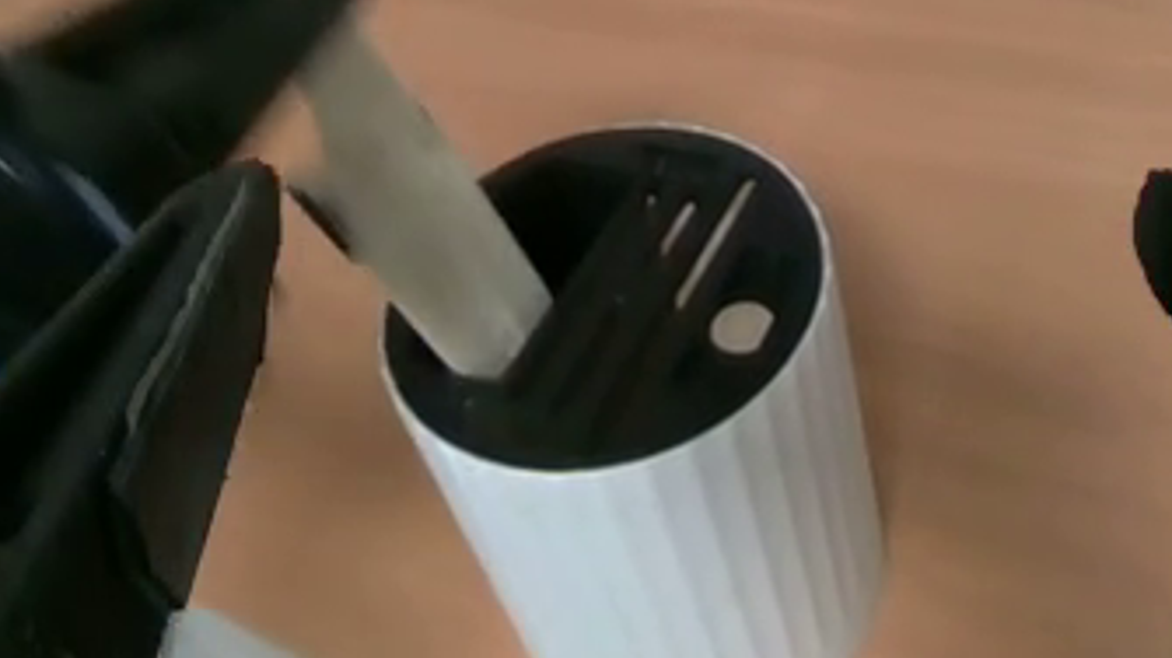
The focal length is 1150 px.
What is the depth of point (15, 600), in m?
0.07
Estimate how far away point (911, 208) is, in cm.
65.9
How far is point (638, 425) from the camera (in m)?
0.34
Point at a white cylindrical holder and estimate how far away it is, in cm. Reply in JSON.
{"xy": [648, 470], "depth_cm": 32.7}
